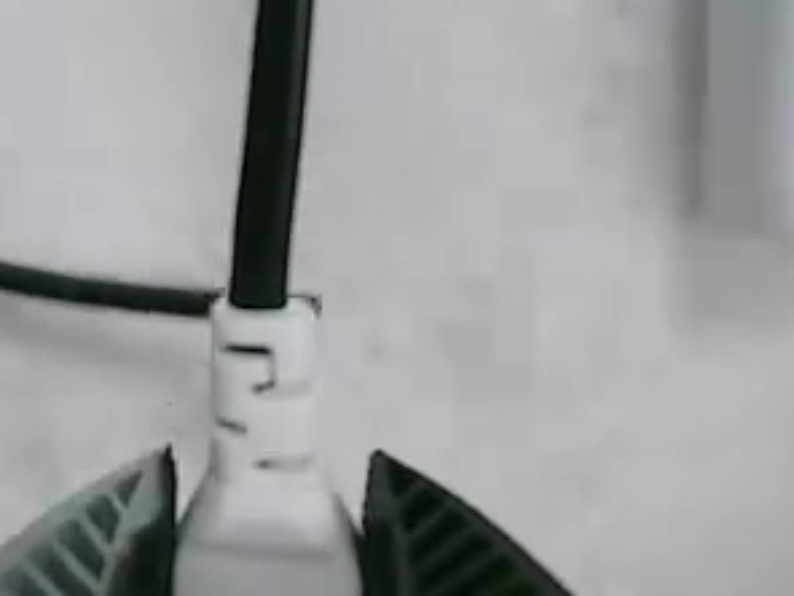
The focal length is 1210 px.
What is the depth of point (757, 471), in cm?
18.3
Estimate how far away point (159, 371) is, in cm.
18.5
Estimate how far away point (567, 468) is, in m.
0.186
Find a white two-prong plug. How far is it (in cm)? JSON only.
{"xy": [264, 573], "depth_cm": 12.0}
